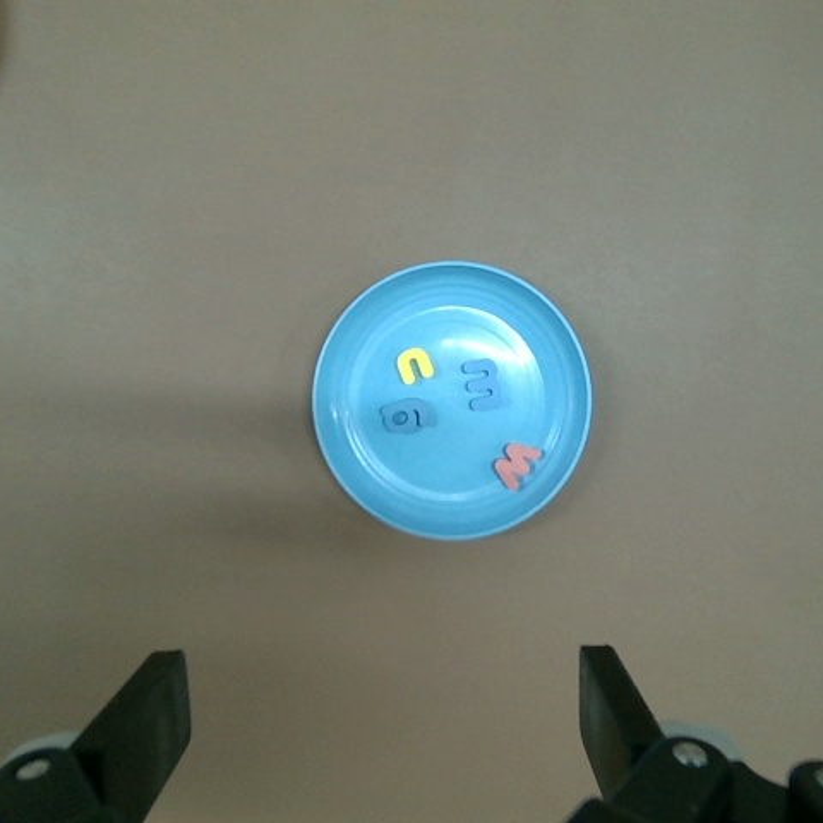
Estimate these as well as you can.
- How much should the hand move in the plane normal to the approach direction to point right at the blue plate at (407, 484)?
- 0.2cm left, then 3.1cm down.
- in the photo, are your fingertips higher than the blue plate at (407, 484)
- No.
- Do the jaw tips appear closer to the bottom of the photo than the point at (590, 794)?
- No.
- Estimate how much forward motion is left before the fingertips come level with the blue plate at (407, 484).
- 32.9cm.
